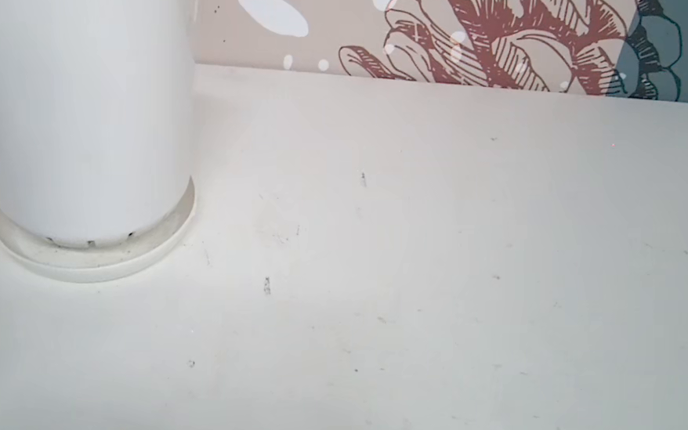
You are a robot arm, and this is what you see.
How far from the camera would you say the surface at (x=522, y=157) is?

414 millimetres

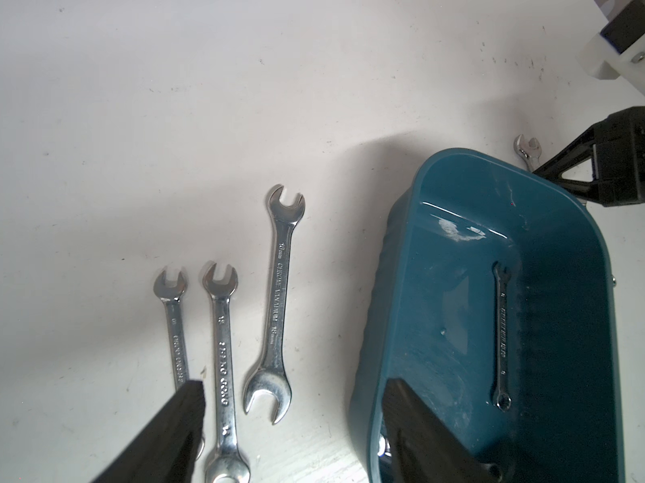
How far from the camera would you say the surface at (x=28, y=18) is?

217 millimetres

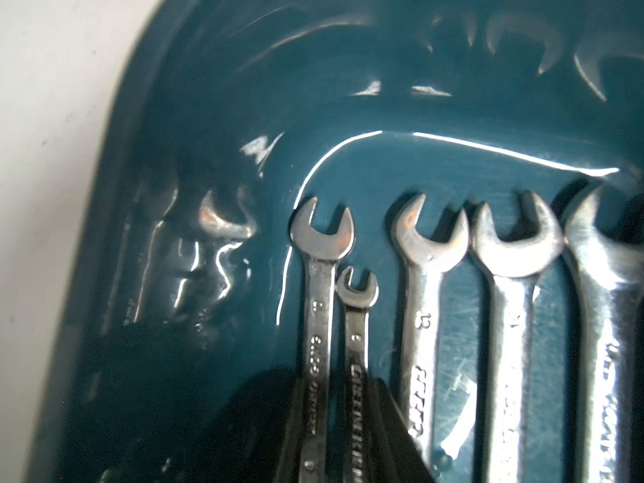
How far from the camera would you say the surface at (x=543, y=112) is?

84 millimetres

